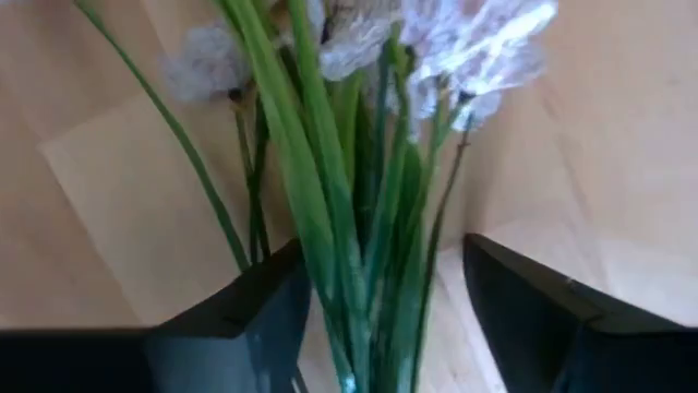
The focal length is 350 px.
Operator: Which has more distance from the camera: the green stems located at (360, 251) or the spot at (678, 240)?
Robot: spot at (678, 240)
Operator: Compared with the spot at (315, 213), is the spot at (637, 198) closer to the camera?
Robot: no
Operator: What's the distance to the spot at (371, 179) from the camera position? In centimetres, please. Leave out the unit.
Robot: 9.5
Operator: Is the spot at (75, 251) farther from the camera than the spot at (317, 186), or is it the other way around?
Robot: spot at (75, 251)
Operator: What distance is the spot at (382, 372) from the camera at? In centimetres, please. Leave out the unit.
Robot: 9.7
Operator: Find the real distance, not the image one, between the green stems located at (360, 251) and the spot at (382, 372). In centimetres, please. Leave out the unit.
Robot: 3.5
